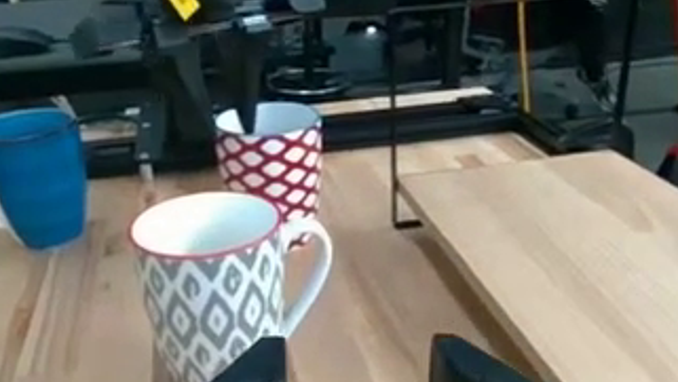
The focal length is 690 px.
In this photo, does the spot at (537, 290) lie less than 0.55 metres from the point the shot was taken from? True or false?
True.

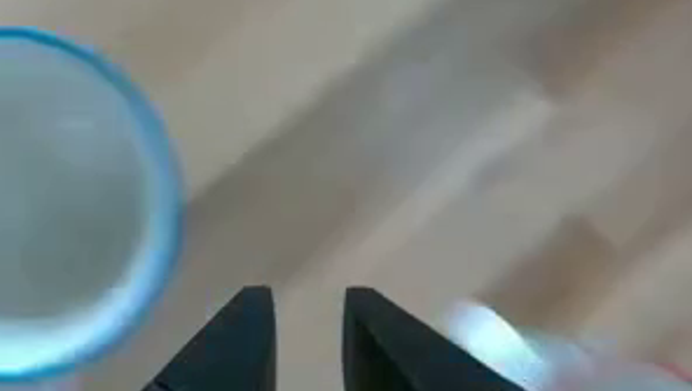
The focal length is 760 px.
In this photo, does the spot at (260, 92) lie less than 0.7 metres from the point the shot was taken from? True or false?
True.

